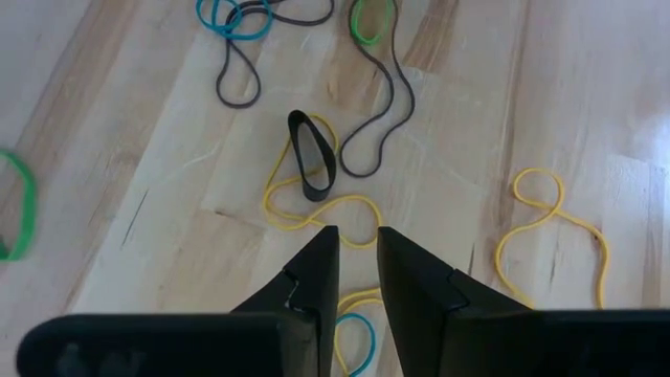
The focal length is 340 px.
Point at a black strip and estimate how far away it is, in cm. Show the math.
Location: (315, 194)
Opposite edges: (304, 114), (324, 197)
Span in the image = √((324 - 304)² + (197 - 114)²) = 85 px
Physical span ≈ 5.4 cm
Depth = focal length × physical span / span in the image = 340 × 5.4 / 85 = 21.6 cm
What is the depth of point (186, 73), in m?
0.230
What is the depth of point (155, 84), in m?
0.226
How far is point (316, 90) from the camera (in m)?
0.236
